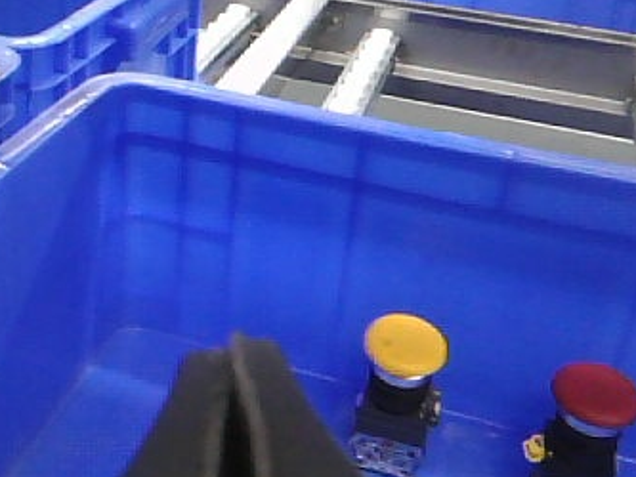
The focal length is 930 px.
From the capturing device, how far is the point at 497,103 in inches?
39.20

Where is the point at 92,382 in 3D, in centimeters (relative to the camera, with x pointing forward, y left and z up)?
(49.7, 12.0, -7.7)

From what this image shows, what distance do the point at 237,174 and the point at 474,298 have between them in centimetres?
13.1

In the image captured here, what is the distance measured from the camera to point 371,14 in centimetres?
95.8

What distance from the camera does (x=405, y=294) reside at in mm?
480

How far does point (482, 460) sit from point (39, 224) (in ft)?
0.807

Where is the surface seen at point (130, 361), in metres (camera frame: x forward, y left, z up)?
(0.513, 0.103, -0.068)

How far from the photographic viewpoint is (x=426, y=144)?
1.425 ft

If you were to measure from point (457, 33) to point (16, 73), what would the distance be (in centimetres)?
56.6

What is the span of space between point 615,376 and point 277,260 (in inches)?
6.58

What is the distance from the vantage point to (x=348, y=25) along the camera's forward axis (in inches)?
37.96

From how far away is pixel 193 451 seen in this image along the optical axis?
8.9cm

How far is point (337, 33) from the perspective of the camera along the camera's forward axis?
3.140ft

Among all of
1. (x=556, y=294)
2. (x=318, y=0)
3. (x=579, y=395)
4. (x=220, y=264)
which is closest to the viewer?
(x=579, y=395)

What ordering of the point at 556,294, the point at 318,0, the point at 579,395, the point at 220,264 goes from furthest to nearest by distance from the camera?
the point at 318,0 → the point at 220,264 → the point at 556,294 → the point at 579,395

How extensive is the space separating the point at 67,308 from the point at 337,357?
0.146 metres

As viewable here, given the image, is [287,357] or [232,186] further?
[287,357]

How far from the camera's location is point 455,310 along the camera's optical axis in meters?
0.477

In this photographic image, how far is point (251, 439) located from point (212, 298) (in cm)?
42.4

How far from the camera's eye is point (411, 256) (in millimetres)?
467

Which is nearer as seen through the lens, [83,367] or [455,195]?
[455,195]

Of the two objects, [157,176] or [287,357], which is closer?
[157,176]

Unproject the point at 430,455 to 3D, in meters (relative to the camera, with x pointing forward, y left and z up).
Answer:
(0.484, -0.055, -0.107)
